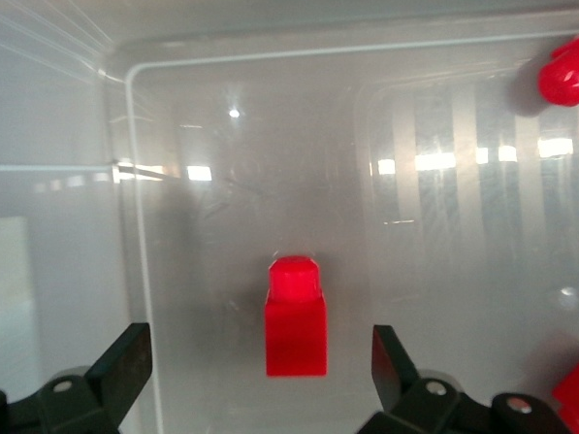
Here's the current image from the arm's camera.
Given the gripper's current pointing direction, how far ahead of the fingertips is the red block? A rough figure will do. 19 millimetres forward.
Given the gripper's current pointing direction, how far ahead of the fingertips is the box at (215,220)? A rough figure will do. 63 millimetres forward.
What lateral and vertical jog brings the TCP onto the line toward the red block? A rough figure will do. Go 16 millimetres to the right and 4 millimetres up.
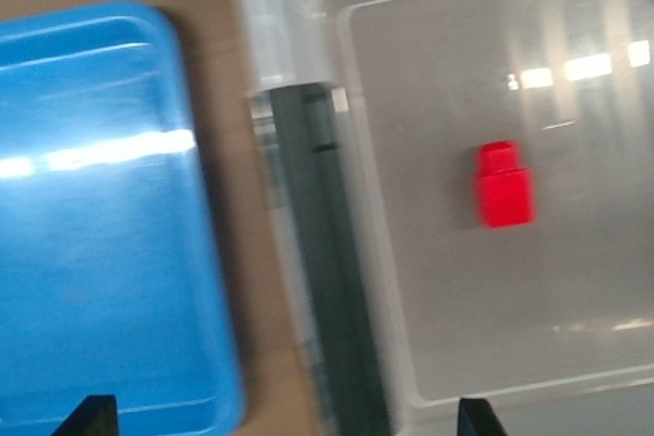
Given the gripper's current pointing direction, how far ahead of the fingertips is the empty blue tray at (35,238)? A rough figure will do. 289 millimetres forward.
Given the gripper's current pointing direction, how far ahead of the fingertips is the red block? A rough figure will do. 227 millimetres forward.
What lateral and vertical jog brings the TCP onto the line toward the empty blue tray? A rough figure will do. Go 217 millimetres to the left and 17 millimetres up.
